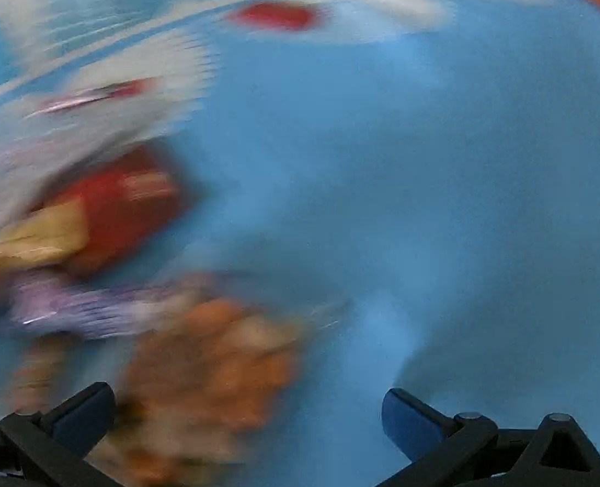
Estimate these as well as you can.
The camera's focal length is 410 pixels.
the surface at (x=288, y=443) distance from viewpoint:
5.0 inches.
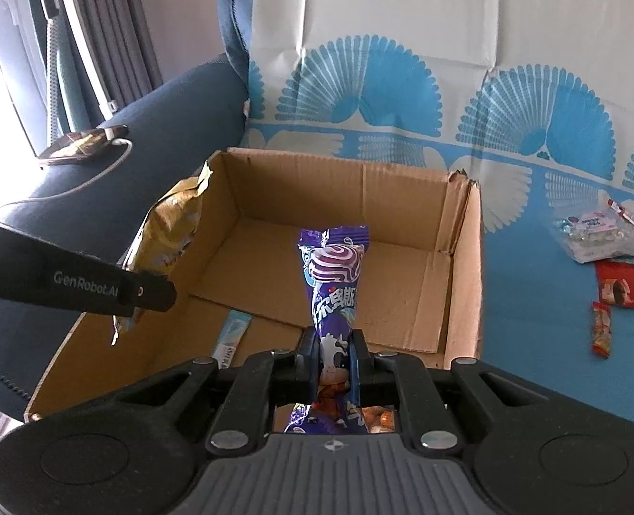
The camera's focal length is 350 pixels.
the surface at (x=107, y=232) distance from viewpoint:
14.6 inches.
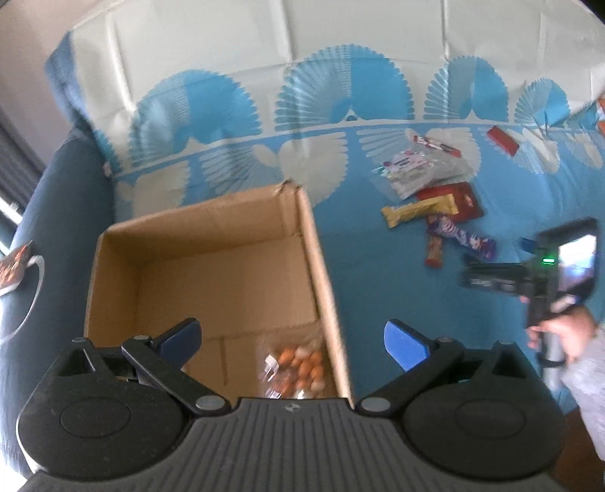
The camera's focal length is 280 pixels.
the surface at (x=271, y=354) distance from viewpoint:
12.5 inches.
